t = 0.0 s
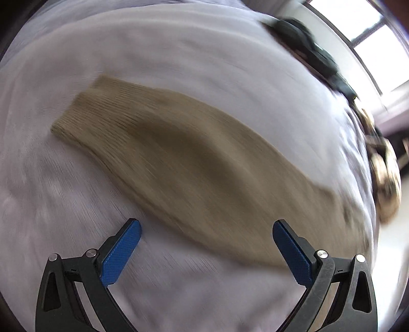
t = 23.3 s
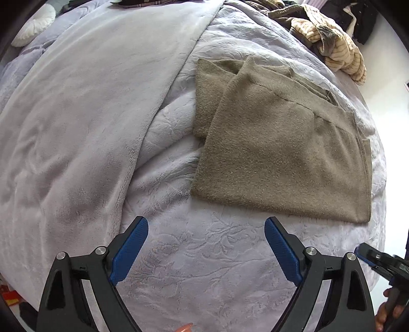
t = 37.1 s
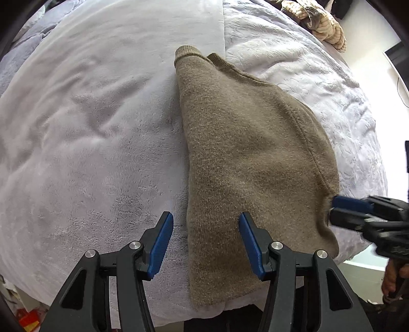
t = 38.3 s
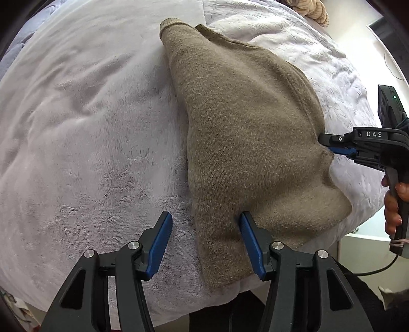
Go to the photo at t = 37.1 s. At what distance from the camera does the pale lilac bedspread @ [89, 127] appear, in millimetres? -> Approx. 143 mm
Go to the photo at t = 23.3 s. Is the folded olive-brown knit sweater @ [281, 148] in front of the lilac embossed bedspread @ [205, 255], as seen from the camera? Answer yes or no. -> No
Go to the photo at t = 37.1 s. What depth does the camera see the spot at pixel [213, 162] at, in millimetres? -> Approx. 128 mm
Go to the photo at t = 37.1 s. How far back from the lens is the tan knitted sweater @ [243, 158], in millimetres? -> Approx. 135 mm
